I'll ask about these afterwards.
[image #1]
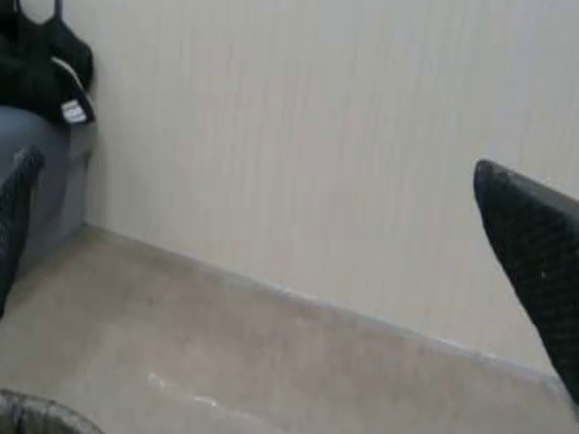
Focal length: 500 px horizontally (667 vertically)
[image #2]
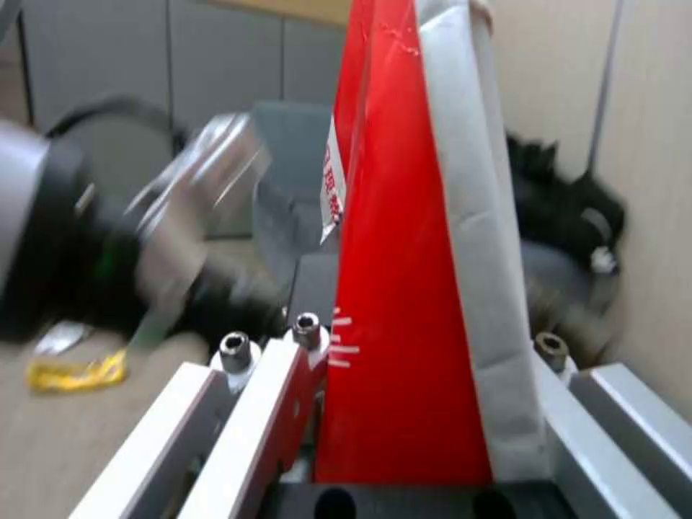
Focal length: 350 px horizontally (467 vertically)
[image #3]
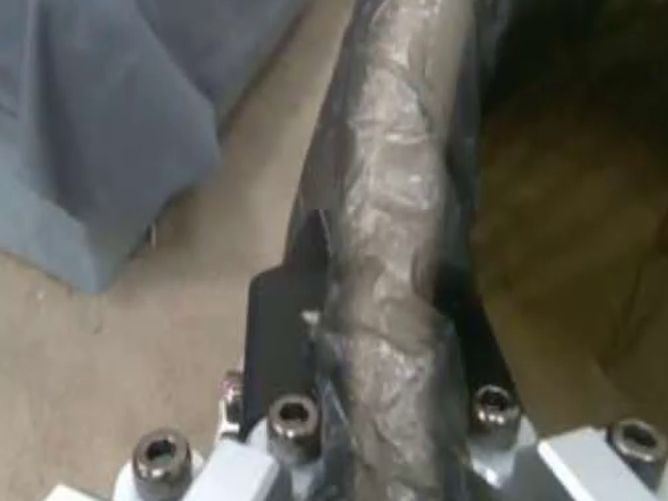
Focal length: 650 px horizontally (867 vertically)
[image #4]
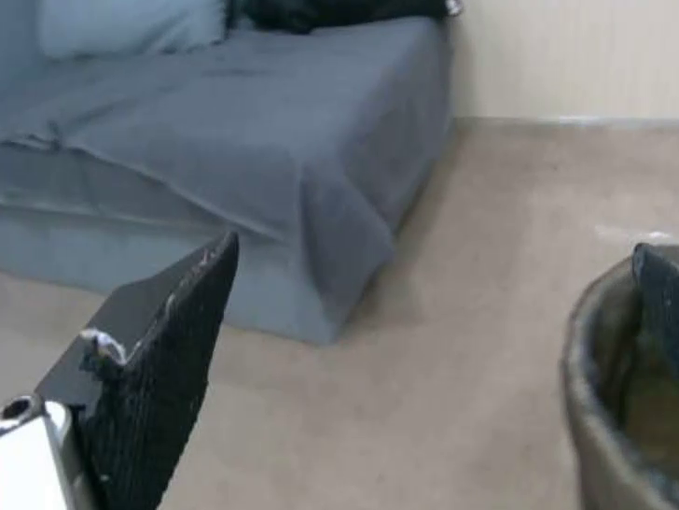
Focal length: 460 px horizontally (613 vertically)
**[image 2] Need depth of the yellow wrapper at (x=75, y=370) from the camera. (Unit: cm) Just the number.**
79.1

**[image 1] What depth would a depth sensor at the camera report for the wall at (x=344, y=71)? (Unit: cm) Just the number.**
113.7

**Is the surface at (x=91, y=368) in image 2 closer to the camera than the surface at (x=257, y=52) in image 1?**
yes

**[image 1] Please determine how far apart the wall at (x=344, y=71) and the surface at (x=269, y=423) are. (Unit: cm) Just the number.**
58.6

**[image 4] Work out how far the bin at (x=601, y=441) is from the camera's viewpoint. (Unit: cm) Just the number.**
28.4

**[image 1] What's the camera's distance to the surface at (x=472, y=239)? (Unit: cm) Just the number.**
117.5

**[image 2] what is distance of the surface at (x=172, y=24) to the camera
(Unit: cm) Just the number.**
154.1

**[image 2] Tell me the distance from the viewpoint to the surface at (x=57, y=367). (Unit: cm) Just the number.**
79.8

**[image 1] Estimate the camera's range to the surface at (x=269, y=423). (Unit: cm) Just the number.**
89.4

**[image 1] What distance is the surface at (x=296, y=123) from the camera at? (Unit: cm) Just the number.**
117.9

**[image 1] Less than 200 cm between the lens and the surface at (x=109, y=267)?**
yes

